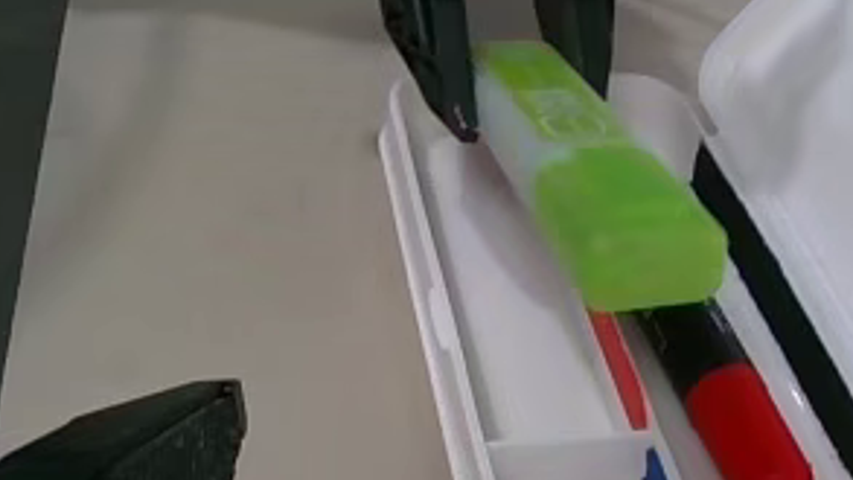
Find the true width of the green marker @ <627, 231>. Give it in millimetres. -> 26 millimetres
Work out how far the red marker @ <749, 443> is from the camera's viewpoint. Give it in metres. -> It's roughly 0.233 metres from the lens.
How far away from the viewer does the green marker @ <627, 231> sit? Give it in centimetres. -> The camera is 21.0 centimetres from the green marker @ <627, 231>.
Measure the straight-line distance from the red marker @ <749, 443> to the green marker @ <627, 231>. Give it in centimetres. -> 5.4 centimetres or so.
